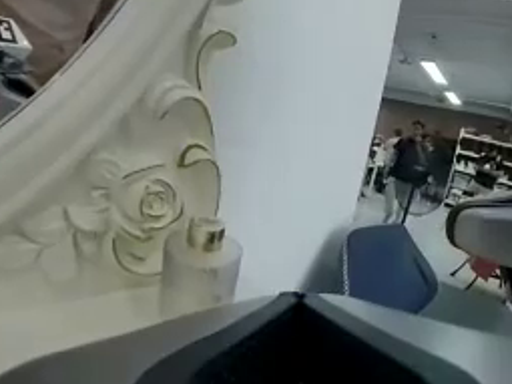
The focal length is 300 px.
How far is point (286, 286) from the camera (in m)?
0.61
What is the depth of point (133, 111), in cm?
22.1
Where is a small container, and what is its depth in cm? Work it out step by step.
Position in the image: (199, 264)
Endpoints: (162, 264), (238, 272)
Size in pixels = √((238 − 162)² + (272 − 264)²) = 76 px
Real size ≈ 6.2 cm
Distance from the camera = focal length × real size / size in pixels = 300 × 6.2 / 76 = 24.5 cm
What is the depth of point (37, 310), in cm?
18.1
